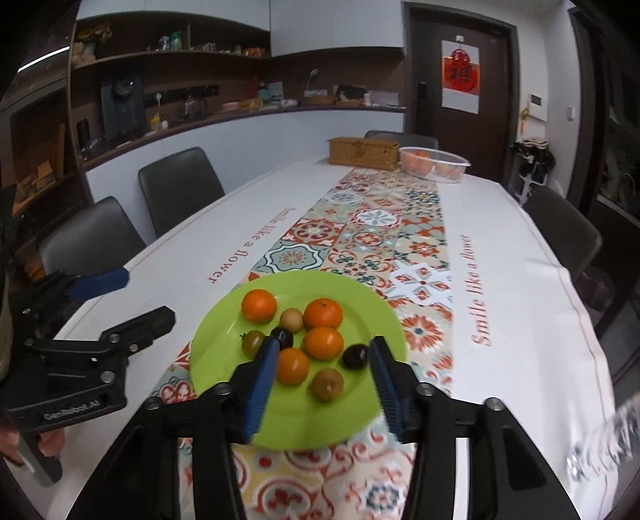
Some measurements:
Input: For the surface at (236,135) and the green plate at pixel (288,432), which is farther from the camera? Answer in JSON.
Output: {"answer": "surface at (236,135)"}
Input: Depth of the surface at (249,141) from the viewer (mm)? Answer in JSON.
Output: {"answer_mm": 1321}
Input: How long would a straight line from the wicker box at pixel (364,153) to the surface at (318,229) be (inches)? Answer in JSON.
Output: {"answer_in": 20.4}
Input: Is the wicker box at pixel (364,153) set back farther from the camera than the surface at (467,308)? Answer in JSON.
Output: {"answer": true}
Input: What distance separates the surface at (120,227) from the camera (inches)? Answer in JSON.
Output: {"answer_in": 24.1}
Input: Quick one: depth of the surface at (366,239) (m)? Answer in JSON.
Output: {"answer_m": 0.423}
